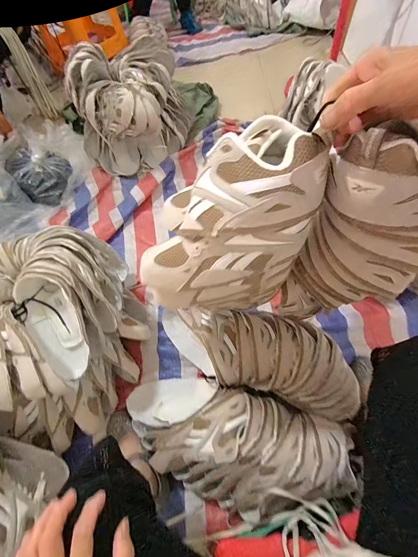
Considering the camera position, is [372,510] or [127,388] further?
[127,388]

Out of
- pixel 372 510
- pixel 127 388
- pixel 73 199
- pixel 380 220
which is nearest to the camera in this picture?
pixel 380 220

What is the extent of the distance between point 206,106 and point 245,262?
1171 mm

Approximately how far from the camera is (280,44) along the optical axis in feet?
5.126

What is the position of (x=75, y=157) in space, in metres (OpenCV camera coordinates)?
(-0.575, -0.522, 1.154)

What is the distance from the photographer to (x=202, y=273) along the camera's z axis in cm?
34.7

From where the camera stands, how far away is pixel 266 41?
1.586m

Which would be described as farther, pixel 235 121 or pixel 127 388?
pixel 235 121

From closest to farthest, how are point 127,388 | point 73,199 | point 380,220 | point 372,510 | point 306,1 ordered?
1. point 380,220
2. point 372,510
3. point 127,388
4. point 73,199
5. point 306,1

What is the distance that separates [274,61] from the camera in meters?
1.521

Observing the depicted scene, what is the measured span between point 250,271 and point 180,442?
16.34 inches

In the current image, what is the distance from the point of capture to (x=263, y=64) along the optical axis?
1.513m

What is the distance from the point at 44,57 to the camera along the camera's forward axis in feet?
4.785

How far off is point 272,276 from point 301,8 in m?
1.947

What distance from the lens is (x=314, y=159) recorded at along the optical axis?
0.271 meters

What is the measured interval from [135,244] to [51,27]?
125.5cm

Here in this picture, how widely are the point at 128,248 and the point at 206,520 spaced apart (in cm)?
78.4

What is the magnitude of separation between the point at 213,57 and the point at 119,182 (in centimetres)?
109.9

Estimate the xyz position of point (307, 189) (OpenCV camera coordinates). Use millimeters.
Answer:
(106, -95, 287)

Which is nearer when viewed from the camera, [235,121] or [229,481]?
[229,481]

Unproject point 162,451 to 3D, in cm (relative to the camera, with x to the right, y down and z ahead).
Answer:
(-9.9, 36.5, 56.3)

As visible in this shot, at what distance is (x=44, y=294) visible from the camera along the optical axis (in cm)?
63.5

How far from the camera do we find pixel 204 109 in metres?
1.202
